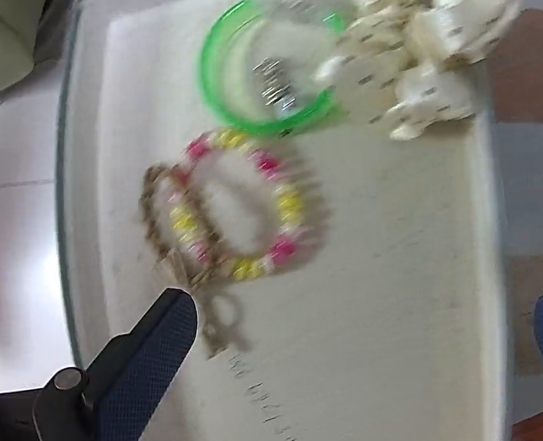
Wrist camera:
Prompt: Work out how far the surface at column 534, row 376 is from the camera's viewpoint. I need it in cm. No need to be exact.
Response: 16 cm.

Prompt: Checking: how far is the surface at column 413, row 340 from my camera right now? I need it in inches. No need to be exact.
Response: 7 in.

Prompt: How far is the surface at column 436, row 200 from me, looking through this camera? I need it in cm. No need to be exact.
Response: 17 cm.

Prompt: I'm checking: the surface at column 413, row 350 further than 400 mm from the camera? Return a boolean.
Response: False

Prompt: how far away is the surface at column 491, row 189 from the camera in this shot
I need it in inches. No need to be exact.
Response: 6 in.

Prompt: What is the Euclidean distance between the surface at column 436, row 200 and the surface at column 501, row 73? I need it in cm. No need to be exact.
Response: 7 cm.

